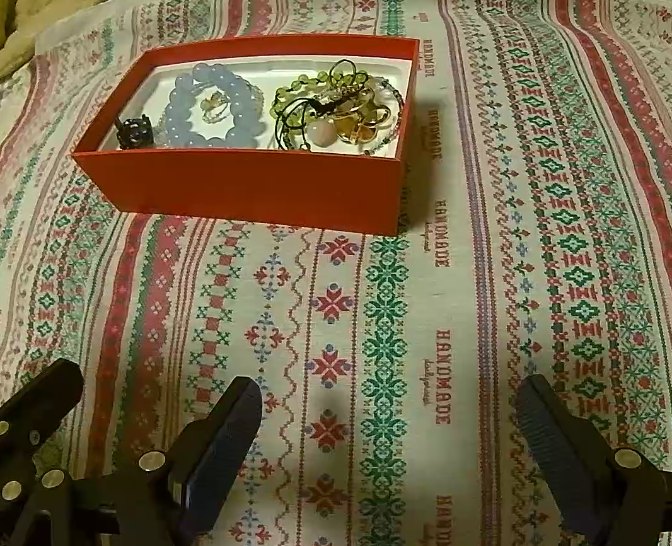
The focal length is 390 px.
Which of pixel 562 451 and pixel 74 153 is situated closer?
pixel 562 451

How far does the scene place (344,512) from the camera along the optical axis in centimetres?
13.9

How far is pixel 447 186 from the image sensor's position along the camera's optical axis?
0.643ft

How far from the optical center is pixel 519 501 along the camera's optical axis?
0.413ft

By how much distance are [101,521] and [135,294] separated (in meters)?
0.15

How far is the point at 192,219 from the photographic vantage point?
21.0 cm

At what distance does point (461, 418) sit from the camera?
14.7 cm

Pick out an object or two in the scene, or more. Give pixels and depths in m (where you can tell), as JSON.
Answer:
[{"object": "red box", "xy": [256, 186], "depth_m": 0.173}, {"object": "striped cloth", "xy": [577, 244], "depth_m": 0.167}, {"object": "pale blue bead bracelet", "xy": [212, 111]}]

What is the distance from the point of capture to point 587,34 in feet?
0.78

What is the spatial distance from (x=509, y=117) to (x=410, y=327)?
14.6 cm

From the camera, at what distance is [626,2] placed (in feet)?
0.76

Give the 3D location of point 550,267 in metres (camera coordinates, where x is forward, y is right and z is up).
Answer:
(0.165, 0.102, 0.003)

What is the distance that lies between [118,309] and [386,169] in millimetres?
161

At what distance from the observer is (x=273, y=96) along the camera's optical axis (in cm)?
19.6

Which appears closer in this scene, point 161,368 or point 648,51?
point 161,368

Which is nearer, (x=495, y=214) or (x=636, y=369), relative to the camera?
(x=636, y=369)

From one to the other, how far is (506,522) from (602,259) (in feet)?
0.44

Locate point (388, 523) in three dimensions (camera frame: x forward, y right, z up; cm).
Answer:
(13.4, 1.8, -10.2)
